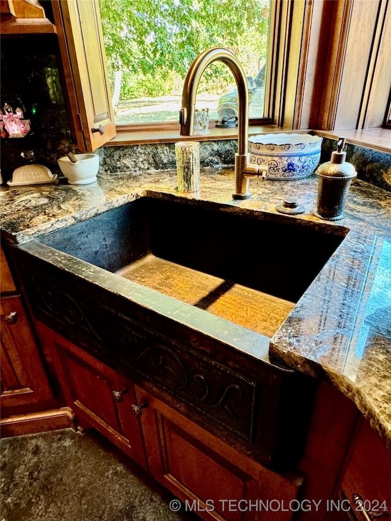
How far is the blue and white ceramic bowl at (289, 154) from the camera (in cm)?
108.7
